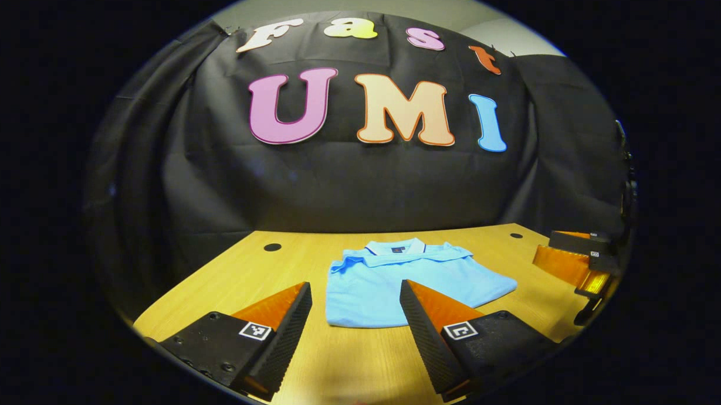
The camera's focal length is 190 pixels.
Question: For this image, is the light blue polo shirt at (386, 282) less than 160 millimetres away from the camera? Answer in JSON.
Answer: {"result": false}

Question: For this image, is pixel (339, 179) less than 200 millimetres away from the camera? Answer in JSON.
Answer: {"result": false}

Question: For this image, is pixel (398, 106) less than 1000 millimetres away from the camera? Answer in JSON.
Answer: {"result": true}

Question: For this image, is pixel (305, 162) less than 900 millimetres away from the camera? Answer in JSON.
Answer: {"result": true}

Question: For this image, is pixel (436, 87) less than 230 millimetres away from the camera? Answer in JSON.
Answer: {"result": false}

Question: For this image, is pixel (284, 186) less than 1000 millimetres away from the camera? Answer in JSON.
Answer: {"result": true}

